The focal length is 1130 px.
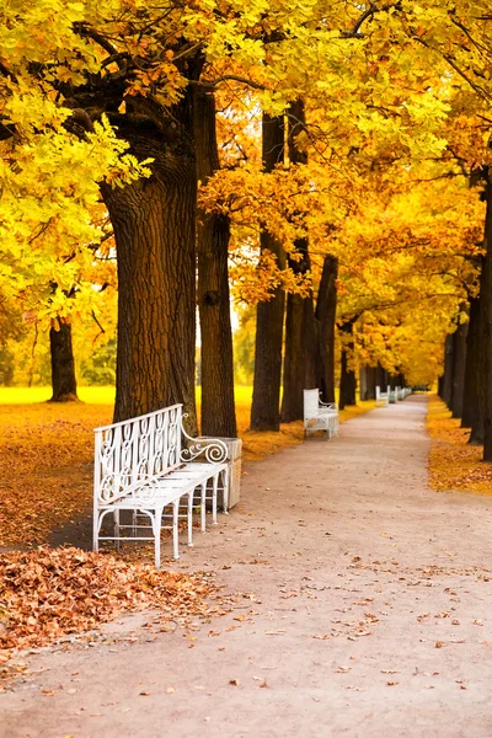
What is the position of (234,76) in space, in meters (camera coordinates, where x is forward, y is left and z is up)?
(13.58, 0.14, 3.50)

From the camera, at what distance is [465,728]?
5.33 m

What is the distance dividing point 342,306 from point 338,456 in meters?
24.1

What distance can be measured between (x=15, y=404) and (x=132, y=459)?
28.2m

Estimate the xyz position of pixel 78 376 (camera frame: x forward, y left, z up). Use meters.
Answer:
(79.06, 11.73, -0.56)

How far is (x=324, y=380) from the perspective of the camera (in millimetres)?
35375

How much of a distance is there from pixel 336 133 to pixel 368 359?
142ft

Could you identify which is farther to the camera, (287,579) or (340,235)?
(340,235)

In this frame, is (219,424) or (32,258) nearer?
(32,258)

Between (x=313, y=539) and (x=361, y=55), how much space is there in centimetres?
484

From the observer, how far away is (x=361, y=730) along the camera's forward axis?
5293 mm

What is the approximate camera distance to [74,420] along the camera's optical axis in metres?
30.7

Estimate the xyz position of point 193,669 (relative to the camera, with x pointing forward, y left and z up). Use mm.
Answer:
(6340, 293, -1684)

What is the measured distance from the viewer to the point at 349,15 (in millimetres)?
12281

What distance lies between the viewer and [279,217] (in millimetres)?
20531

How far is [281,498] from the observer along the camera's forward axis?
14.9m

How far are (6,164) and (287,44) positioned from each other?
3.58 metres

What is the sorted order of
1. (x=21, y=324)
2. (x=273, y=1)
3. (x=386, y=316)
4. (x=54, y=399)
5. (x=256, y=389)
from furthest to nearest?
(x=386, y=316) → (x=54, y=399) → (x=256, y=389) → (x=21, y=324) → (x=273, y=1)

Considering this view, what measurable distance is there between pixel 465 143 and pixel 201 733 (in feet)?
51.9

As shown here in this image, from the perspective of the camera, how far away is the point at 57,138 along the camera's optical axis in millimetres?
8133

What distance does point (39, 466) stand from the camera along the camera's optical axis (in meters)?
18.4

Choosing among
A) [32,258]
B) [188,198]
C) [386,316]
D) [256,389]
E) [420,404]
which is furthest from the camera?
[420,404]
